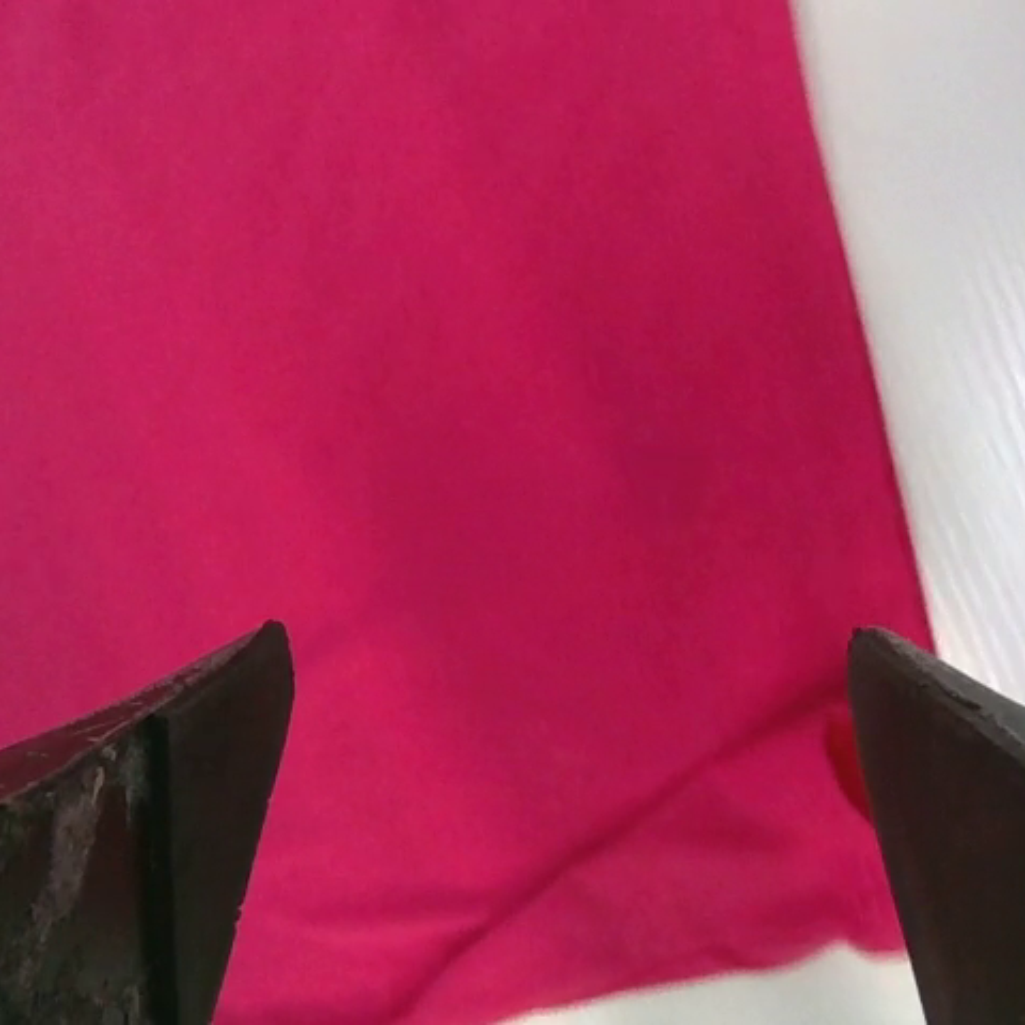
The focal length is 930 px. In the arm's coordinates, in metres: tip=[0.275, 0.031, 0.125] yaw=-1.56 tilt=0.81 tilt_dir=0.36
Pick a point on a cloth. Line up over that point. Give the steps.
Cloth: pixel (285, 428)
Where the gripper would land: (711, 548)
Gap right in the picture ≈ -0.136 m
Gap up in the picture ≈ 0.031 m
Picture right, in the arm's axes = (cos(yaw), sin(yaw)) = (cos(-1.56), sin(-1.56)) = (0.011, -1.000)
Picture up, in the arm's axes = (-sin(yaw), cos(yaw)) = (1.000, 0.011)
Move = gap right × picture right + gap up × picture up = -0.136 × (0.011, -1.000) + 0.031 × (1.000, 0.011) = (0.030, 0.136) m
Target = tip + move = (0.275, 0.031) + (0.030, 0.136) = (0.305, 0.167) m
Distance to move = √(0.030² + 0.136²) = 0.139 m
Lined up before the move (within 0.02 m)? 0.139 ≥ 0.02, so no
